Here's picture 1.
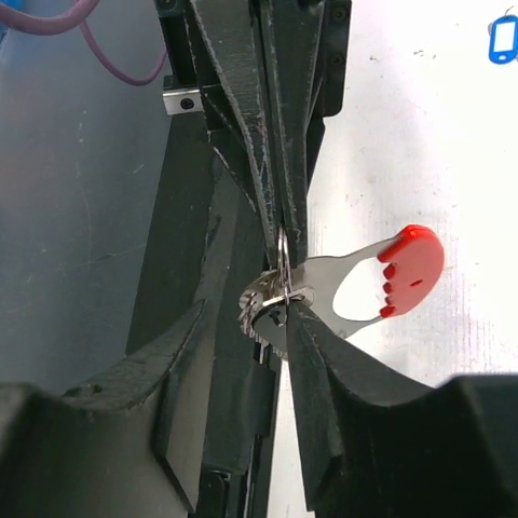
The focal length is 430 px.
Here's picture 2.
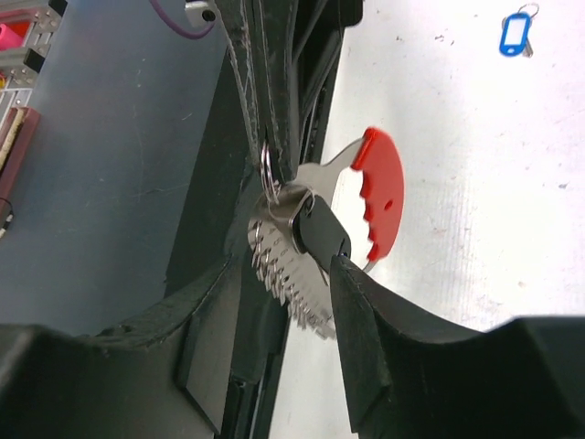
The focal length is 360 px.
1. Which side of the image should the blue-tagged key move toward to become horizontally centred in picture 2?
Left.
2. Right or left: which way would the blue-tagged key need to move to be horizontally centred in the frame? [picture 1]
Left.
